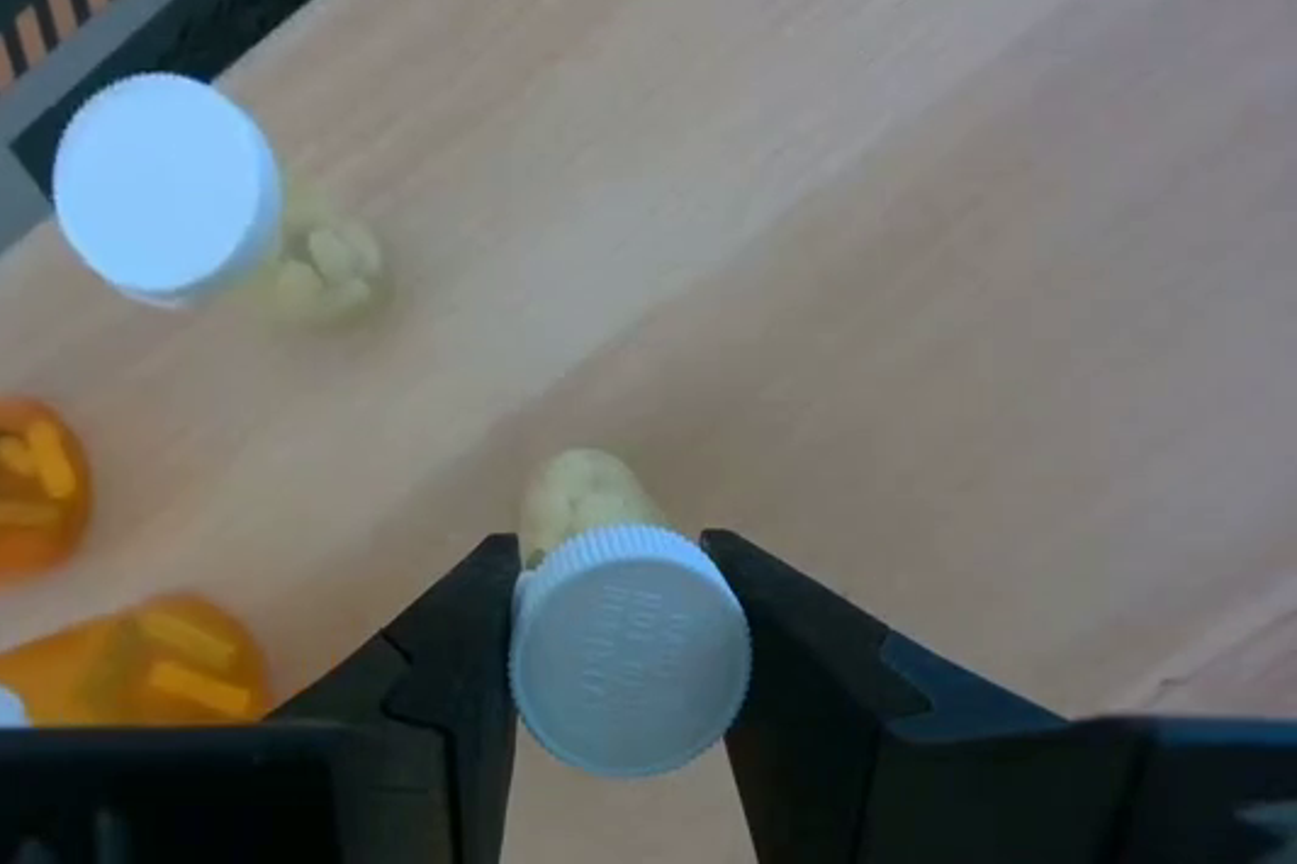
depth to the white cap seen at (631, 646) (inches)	3.2
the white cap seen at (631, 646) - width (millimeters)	24
